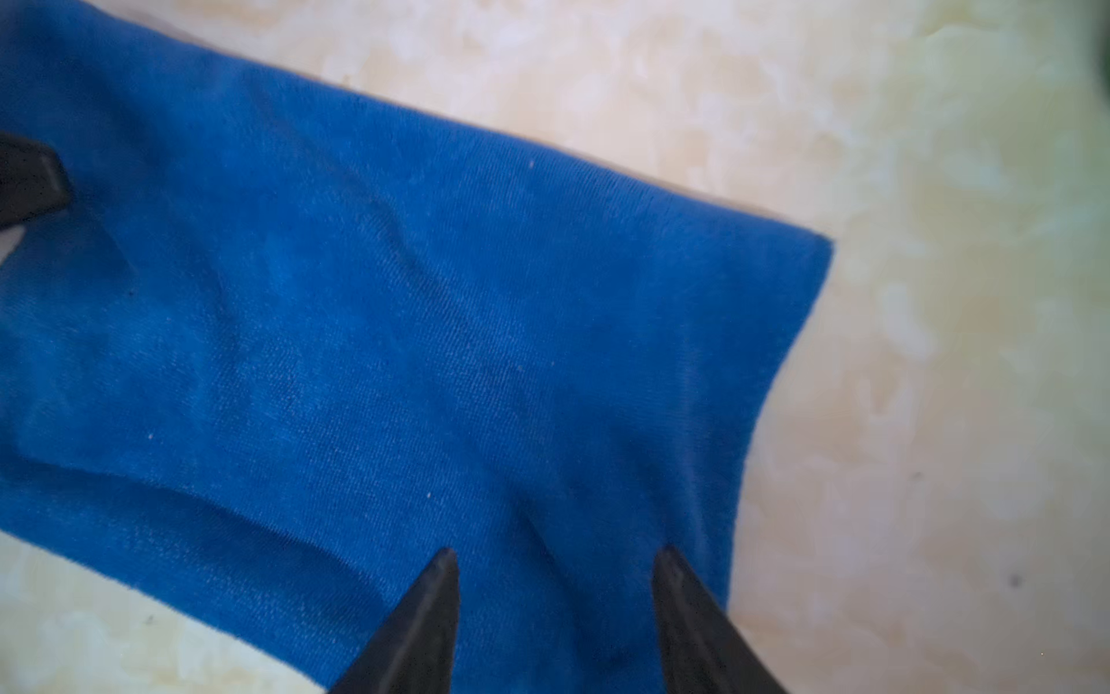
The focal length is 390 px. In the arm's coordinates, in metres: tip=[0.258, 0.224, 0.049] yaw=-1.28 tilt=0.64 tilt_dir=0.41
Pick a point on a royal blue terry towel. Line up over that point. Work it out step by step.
Royal blue terry towel: pixel (367, 336)
Where the gripper would land: (557, 529)
Gap right in the image ≈ -0.065 m
Gap up in the image ≈ 0.060 m
Image right, in the arm's axes = (cos(yaw), sin(yaw)) = (cos(-1.28), sin(-1.28)) = (0.287, -0.958)
Image up, in the arm's axes = (-sin(yaw), cos(yaw)) = (0.958, 0.287)
Move = gap right × image right + gap up × image up = -0.065 × (0.287, -0.958) + 0.060 × (0.958, 0.287) = (0.039, 0.079) m
Goal = tip + move = (0.258, 0.224) + (0.039, 0.079) = (0.297, 0.303) m
Distance to move = √(0.039² + 0.079²) = 0.088 m
Lined up before moving (within 0.02 m)? 0.088 ≥ 0.02, so no
